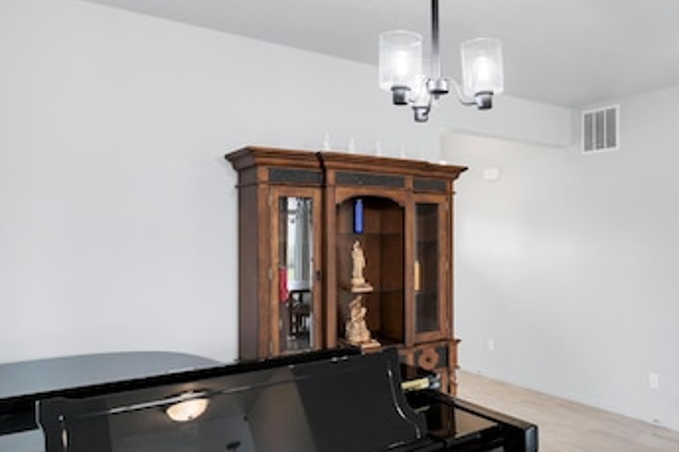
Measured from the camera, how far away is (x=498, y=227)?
5.70m

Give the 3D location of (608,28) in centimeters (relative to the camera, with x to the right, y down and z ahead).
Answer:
(147, -108, 296)

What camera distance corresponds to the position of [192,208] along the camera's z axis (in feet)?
10.7

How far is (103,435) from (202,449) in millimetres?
207

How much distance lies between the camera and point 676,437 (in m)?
3.84

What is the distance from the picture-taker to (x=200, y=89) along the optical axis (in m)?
3.33

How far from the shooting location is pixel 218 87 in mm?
3386

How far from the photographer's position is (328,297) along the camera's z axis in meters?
3.12

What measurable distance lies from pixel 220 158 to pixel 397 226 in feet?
3.47

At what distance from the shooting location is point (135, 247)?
3.14 meters

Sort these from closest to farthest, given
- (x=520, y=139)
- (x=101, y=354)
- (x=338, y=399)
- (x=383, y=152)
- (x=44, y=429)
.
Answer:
(x=44, y=429) → (x=338, y=399) → (x=101, y=354) → (x=383, y=152) → (x=520, y=139)

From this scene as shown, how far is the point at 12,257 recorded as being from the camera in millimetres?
2886

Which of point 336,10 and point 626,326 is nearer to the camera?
point 336,10

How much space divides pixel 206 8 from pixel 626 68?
264 cm

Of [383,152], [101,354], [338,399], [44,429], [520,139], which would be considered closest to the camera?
[44,429]

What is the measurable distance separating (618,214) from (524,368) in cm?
185

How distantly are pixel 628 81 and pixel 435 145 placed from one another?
60.3 inches

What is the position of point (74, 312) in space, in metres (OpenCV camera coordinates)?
(-1.21, 0.41, 2.98)

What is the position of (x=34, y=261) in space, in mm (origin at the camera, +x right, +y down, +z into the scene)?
(-1347, 168, 2920)

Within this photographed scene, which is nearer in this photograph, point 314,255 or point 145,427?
point 145,427

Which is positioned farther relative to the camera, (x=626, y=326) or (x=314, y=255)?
(x=626, y=326)

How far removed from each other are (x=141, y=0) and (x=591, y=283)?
3844 mm

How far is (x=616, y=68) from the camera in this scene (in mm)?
3647
